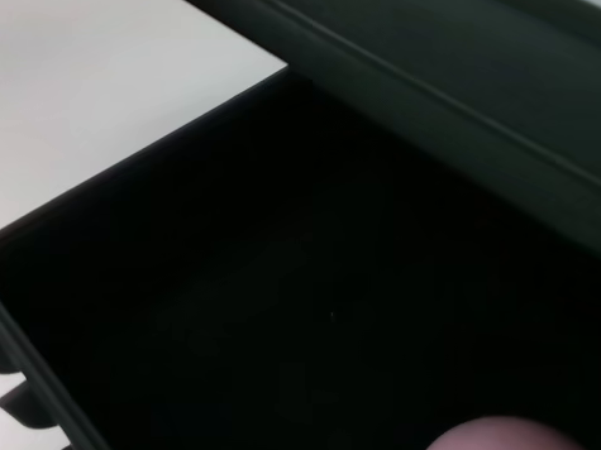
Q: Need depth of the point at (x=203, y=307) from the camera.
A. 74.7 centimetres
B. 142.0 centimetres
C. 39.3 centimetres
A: C. 39.3 centimetres
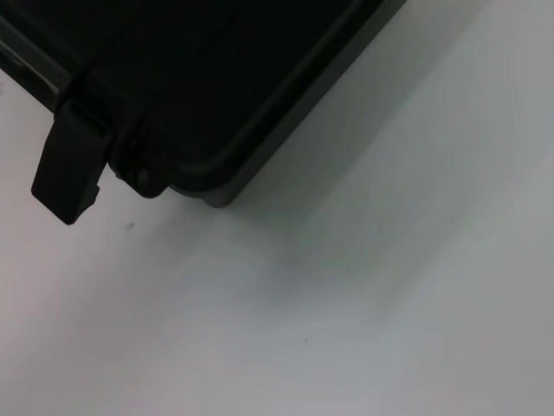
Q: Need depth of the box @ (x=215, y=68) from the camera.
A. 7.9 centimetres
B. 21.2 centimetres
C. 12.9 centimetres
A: B. 21.2 centimetres
